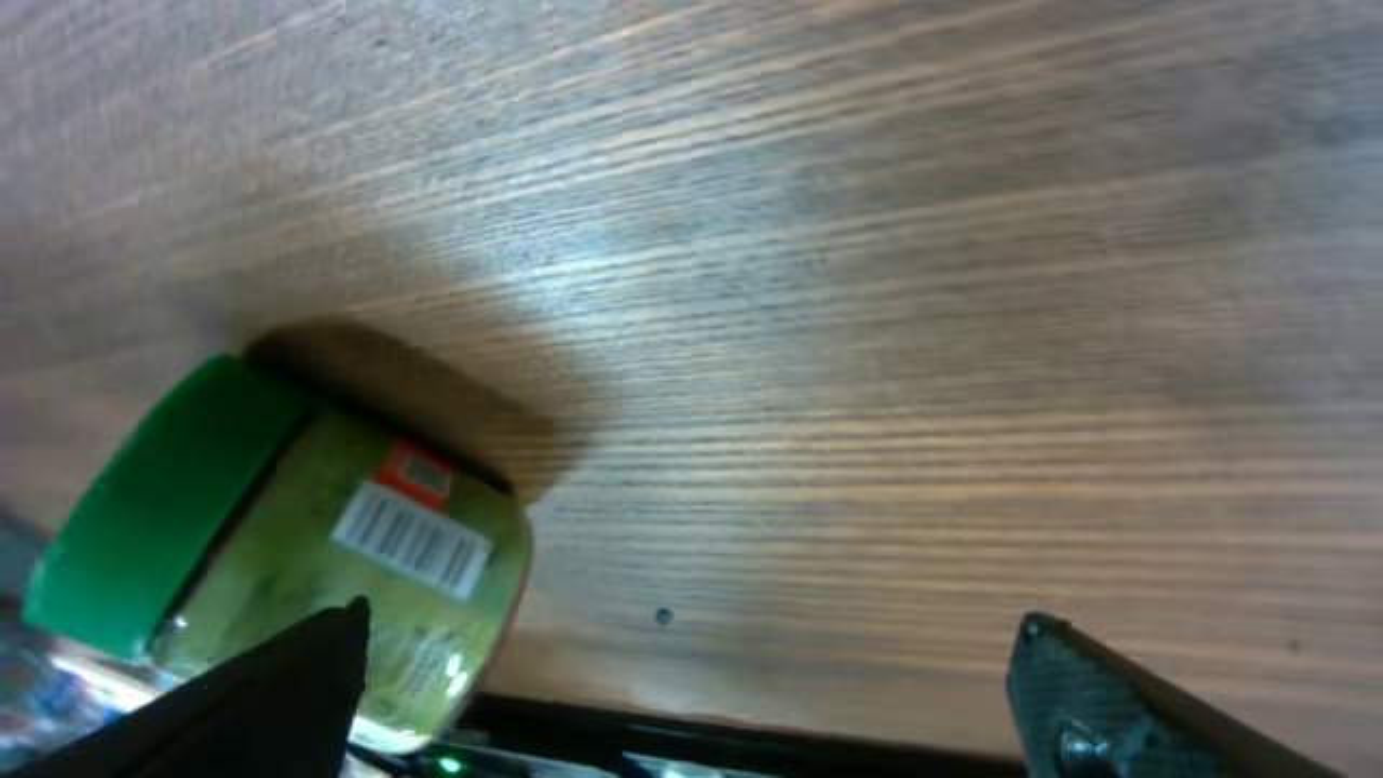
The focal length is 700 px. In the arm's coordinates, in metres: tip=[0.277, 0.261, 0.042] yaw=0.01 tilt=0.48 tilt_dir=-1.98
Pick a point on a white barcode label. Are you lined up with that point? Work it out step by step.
White barcode label: at (415, 537)
Where the gripper would land: (748, 355)
Offset right in the image ≈ -0.067 m
Offset up in the image ≈ -0.046 m
Image right, in the arm's axes = (cos(yaw), sin(yaw)) = (cos(0.01), sin(0.01)) = (1.000, 0.010)
Image up, in the arm's axes = (-sin(yaw), cos(yaw)) = (-0.010, 1.000)
Move = offset right × image right + offset up × image up = -0.067 × (1.000, 0.010) + (-0.046) × (-0.010, 1.000) = (-0.067, -0.047) m
New position = tip + move = (0.277, 0.261) + (-0.067, -0.047) = (0.210, 0.214) m
Distance to move = √((-0.067)² + (-0.047)²) = 0.082 m
Lined up (within 0.02 m)? 0.082 ≥ 0.02, so no
